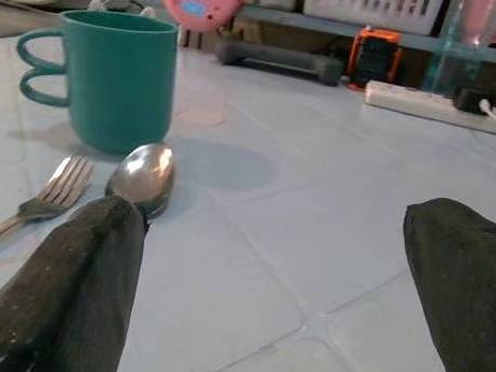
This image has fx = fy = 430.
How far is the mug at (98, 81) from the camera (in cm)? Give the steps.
True size ≈ 10.3 cm
Endpoints: (24, 74), (173, 88)
Size in pixels = √((173 − 24)² + (88 − 74)²) = 150 px
Depth = focal length × true size ÷ size in pixels = 430 × 10.3 ÷ 150 = 29.5 cm
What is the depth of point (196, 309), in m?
0.199
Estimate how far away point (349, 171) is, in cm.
36.8
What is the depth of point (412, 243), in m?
0.098
